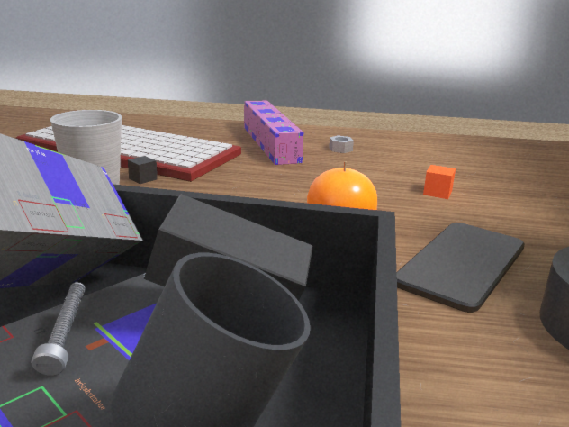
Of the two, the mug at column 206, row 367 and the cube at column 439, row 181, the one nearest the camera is the mug.
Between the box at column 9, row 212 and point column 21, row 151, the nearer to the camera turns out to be the box at column 9, row 212.
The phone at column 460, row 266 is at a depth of 20.6 inches.
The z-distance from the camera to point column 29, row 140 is 32.0 inches.
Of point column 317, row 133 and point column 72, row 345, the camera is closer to point column 72, row 345.
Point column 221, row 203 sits 18.6 inches from the camera.
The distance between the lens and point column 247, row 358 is 9.7 inches.
